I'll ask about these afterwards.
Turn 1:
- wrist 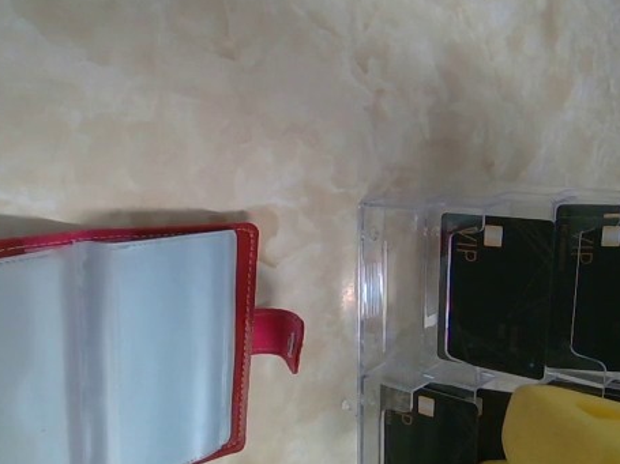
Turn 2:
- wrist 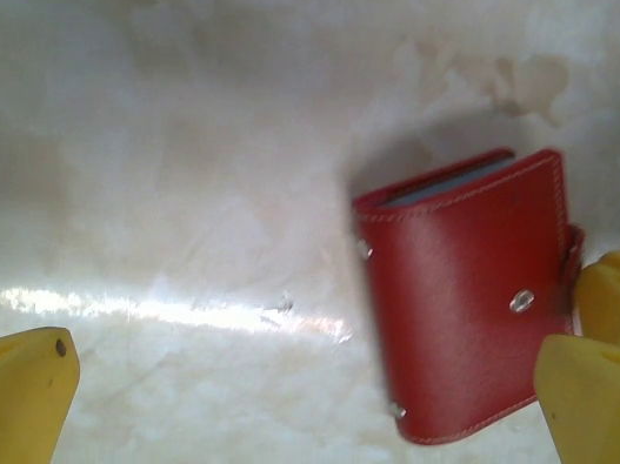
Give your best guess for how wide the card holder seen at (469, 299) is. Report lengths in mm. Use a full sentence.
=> The estimated width of the card holder seen at (469, 299) is 80 millimeters.
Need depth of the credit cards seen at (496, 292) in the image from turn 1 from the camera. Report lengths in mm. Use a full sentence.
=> Along the camera's viewing axis, the credit cards seen at (496, 292) in the image from turn 1 is 279 millimeters out.
